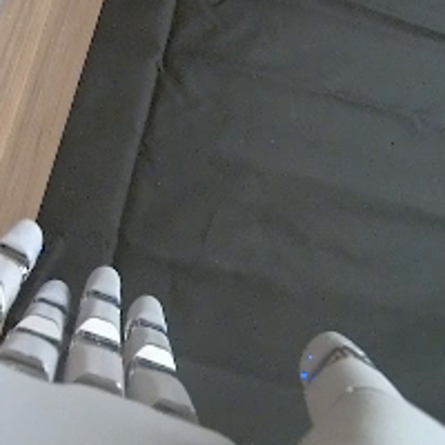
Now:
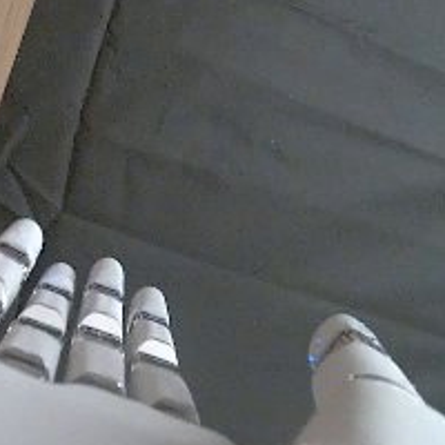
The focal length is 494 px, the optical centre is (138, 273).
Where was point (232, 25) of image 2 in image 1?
[274, 124]
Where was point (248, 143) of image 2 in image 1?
[304, 244]
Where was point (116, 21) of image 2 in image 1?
[150, 133]
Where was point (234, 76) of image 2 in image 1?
[282, 176]
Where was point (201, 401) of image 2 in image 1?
out of view
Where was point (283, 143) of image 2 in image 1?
[345, 240]
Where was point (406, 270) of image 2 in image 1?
out of view
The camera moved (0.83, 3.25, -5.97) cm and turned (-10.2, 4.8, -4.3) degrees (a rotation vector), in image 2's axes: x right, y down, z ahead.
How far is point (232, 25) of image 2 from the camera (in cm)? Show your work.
Match in image 1: (274, 124)
Lens distortion: small, but non-square pixels can throw off triangulation
Depth ≈ 56.9 cm
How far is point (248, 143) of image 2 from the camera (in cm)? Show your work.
Match in image 1: (304, 244)
Lens distortion: small, but non-square pixels can throw off triangulation
Depth ≈ 60.0 cm
